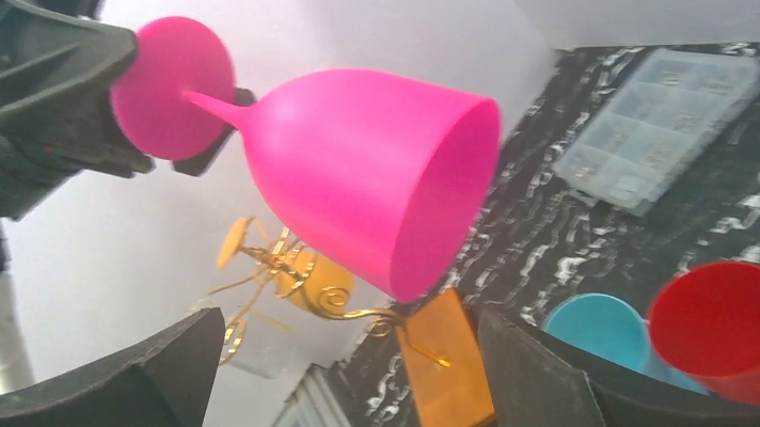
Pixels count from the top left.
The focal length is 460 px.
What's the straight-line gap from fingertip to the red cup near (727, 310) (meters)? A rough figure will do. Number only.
0.33

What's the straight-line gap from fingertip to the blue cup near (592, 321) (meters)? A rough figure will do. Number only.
0.32

